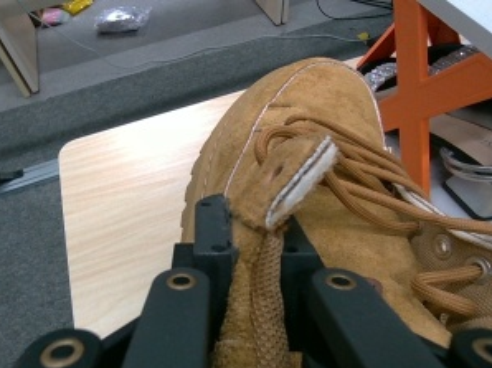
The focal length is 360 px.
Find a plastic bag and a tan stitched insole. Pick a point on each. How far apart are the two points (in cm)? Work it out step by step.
Plastic bag: at (123, 18), depth ≈ 180.0 cm
Tan stitched insole: at (491, 149), depth ≈ 31.0 cm
Difference across the image ≈ 110.1 cm
Depth difference = 180.0 - 31.0 = 149.0 cm
Distance = sqrt(difference across the image^2 + depth difference^2) = sqrt(110.1^2 + 149.0^2) = 185.3 cm
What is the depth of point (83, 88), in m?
1.579
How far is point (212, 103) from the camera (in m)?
0.470
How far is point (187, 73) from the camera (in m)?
1.555
